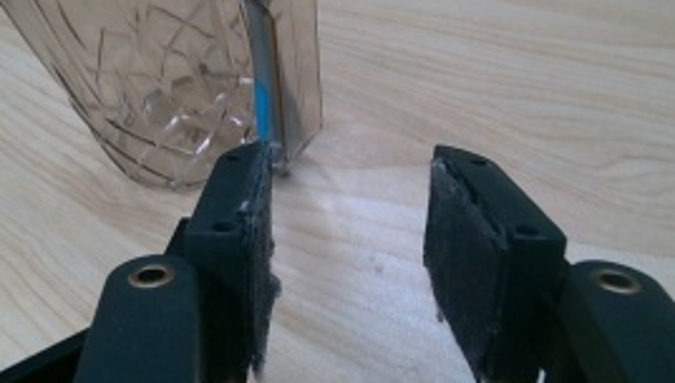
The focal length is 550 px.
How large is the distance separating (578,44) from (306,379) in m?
0.176

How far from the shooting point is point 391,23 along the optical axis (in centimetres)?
25.6

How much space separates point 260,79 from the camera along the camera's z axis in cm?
15.4

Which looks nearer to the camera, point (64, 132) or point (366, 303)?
point (366, 303)

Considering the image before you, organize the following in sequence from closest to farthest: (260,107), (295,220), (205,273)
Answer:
(205,273) < (260,107) < (295,220)

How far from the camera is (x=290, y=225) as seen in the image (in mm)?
190

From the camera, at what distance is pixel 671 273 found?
166 millimetres

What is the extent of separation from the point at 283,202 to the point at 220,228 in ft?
0.395

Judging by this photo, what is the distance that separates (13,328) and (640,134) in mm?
226

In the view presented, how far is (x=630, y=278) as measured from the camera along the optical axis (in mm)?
73

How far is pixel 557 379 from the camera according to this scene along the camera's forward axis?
74 mm

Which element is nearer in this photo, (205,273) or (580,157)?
(205,273)

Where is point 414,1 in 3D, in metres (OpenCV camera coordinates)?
(0.037, -0.093, 0.265)

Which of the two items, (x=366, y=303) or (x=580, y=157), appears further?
(x=580, y=157)

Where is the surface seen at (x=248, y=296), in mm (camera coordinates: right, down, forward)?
(-13, 15, 76)

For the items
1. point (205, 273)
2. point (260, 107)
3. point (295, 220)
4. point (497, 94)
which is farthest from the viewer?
point (497, 94)

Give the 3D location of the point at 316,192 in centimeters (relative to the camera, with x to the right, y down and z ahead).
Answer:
(-0.8, 0.0, 19.8)

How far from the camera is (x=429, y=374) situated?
0.155m

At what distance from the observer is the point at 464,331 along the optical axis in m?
0.090

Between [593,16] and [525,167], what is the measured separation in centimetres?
9.6

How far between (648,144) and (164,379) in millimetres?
192

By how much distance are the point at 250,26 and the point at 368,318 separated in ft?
0.298

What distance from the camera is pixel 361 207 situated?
19.2cm
